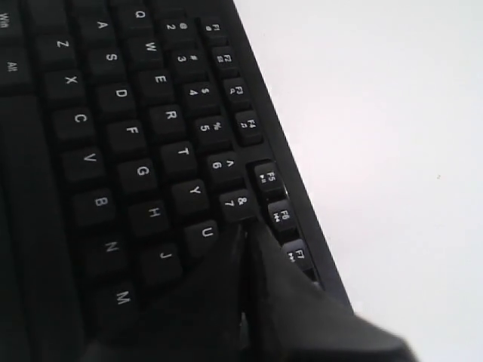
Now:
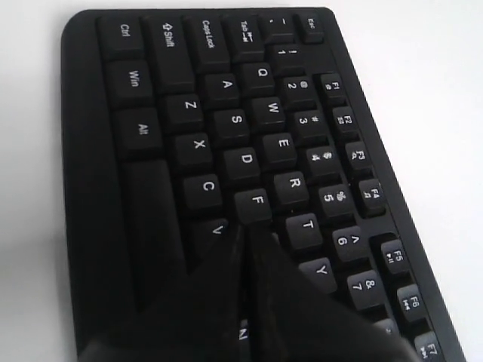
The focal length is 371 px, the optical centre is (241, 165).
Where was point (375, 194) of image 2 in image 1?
[251, 125]
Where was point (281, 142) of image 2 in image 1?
[158, 78]
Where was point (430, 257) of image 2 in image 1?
[316, 184]
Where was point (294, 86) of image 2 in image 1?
[173, 27]
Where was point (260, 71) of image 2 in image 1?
[138, 13]
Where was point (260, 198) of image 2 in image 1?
[135, 129]
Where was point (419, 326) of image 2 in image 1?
[289, 235]
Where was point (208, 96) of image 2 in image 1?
[82, 37]
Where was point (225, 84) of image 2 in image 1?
[100, 25]
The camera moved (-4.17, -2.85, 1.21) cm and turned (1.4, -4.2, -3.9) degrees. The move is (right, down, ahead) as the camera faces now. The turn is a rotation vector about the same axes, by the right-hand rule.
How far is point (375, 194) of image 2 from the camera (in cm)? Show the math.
Same point in image 1: (251, 125)
Lens distortion: small
Without the rotation = (251, 125) rotated by (-1.4, 4.2, 3.9) degrees = (281, 136)
Parallax in x = 281 - 375 = -94 px
Pixels from centre = 281 - 241 = 40 px
Depth = (focal length · move right - pixels from centre · move ahead) / parallax = (371 · (-4.17) - 40 · 1.21) / (-94) = (-1547.07 - 48.4) / (-94) = -1595.47 / (-94) = 17.0 cm
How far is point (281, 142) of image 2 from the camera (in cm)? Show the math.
Same point in image 1: (158, 78)
Lens distortion: small
Without the rotation = (158, 78) rotated by (-1.4, 4.2, 3.9) degrees = (192, 84)
Parallax in x = 192 - 281 = -89 px
Pixels from centre = 192 - 241 = -49 px
Depth = (focal length · move right - pixels from centre · move ahead) / parallax = (371 · (-4.17) - (-49) · 1.21) / (-89) = (-1547.07 - (-59.29)) / (-89) = -1487.78 / (-89) = 16.7 cm
